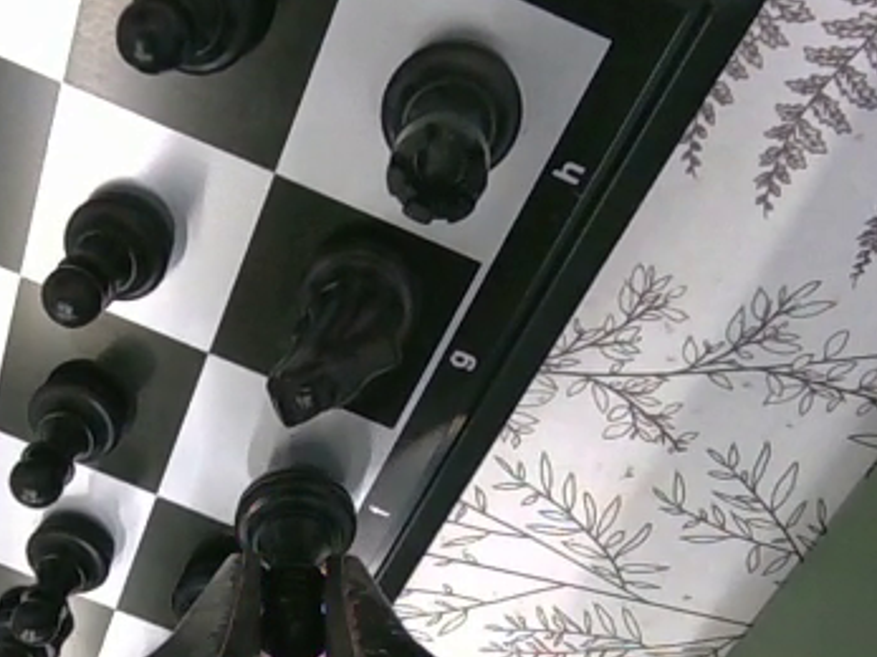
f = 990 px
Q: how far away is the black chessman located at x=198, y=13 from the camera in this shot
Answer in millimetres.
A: 114 mm from the camera.
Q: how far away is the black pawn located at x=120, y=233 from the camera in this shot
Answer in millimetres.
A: 139 mm from the camera.
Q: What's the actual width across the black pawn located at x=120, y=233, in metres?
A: Approximately 0.014 m.
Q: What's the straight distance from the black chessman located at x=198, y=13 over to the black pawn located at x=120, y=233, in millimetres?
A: Straight line: 35 mm.
